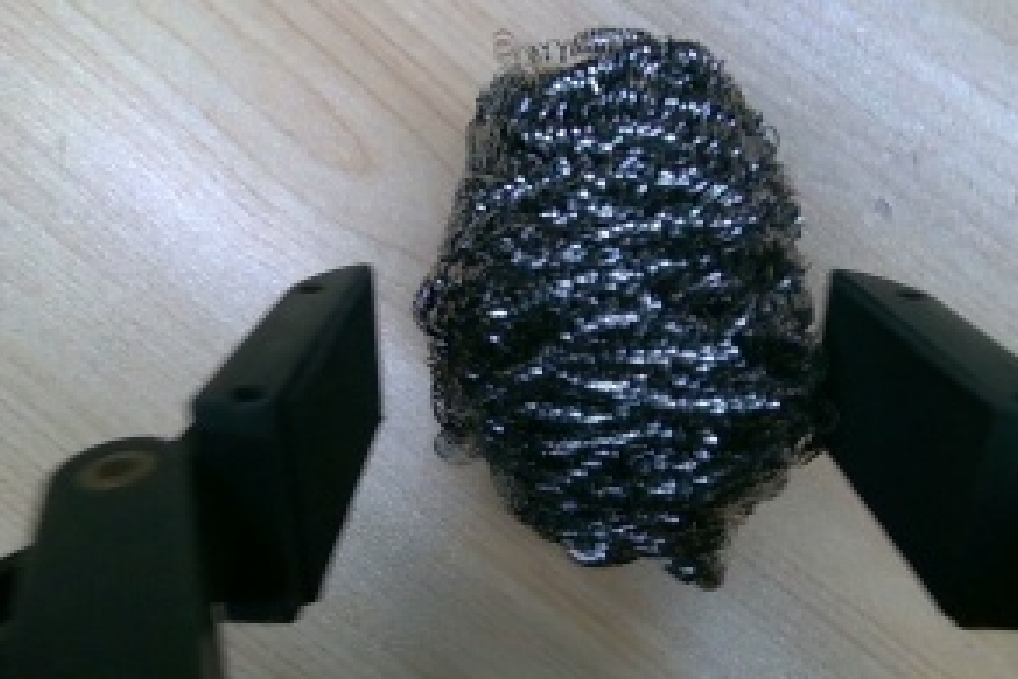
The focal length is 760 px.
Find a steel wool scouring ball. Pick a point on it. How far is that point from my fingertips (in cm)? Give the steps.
Where the fingertips would meet: at (594, 337), depth ≈ 11.2 cm
Steel wool scouring ball: at (624, 295), depth ≈ 8.6 cm
Ahead = object depth - fingertip depth = 8.6 - 11.2 = -2.6 cm
Right of the fingertips ≈ 0.1 cm
Down from the fingertips ≈ -0.6 cm
Total distance = √(ahead² + right² + down²) = √((-2.6)² + 0.1² + (-0.6)²) = 2.7 cm
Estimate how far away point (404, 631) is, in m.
0.136
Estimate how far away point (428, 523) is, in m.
0.135
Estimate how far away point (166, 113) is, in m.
0.131
